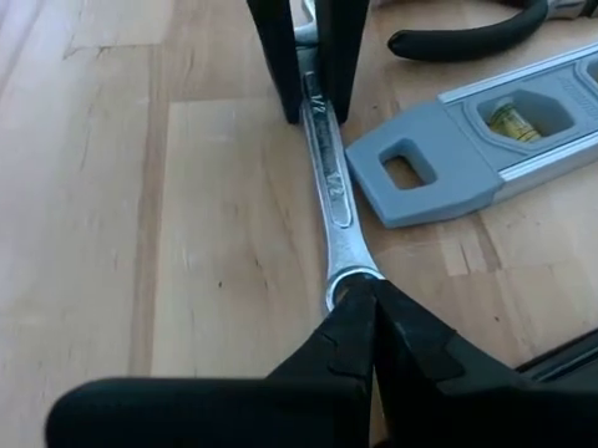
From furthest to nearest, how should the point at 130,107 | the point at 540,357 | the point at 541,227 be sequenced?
the point at 130,107 → the point at 541,227 → the point at 540,357

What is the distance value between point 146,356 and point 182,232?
34 mm

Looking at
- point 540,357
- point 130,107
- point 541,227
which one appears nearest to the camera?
point 540,357

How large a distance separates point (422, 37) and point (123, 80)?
4.14 inches

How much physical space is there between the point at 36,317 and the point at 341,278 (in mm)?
79

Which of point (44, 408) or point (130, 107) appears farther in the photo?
point (130, 107)

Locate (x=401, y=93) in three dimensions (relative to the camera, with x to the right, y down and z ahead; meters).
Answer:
(0.036, -0.046, 0.139)

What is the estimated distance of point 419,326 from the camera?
0.07 meters

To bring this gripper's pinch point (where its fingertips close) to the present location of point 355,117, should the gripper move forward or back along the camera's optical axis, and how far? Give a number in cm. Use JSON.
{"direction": "forward", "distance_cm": 2.6}

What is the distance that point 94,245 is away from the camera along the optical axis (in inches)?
4.65

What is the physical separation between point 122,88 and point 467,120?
11.6 cm

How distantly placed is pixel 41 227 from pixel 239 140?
62 millimetres

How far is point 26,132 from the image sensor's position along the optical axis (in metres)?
0.14

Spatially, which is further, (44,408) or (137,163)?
(137,163)

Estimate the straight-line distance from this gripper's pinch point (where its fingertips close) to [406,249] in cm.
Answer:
1.6

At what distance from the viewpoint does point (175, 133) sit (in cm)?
13.4

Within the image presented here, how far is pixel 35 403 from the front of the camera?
0.329ft

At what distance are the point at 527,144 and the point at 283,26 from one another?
8.2cm

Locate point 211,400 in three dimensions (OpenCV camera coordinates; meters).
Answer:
(-0.007, 0.015, 0.035)

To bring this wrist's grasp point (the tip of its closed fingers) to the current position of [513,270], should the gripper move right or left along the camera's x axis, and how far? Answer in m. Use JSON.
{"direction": "right", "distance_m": 0.042}

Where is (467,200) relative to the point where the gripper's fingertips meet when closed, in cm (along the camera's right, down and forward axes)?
(2.7, -2.5, 0.2)

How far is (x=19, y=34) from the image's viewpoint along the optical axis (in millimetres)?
156

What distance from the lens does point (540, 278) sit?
0.361 feet

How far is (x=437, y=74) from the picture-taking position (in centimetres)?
14.4

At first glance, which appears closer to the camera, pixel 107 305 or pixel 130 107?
pixel 107 305

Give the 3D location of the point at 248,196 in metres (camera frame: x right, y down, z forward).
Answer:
(-0.014, -0.008, 0.120)

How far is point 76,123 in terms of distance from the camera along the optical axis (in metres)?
0.14
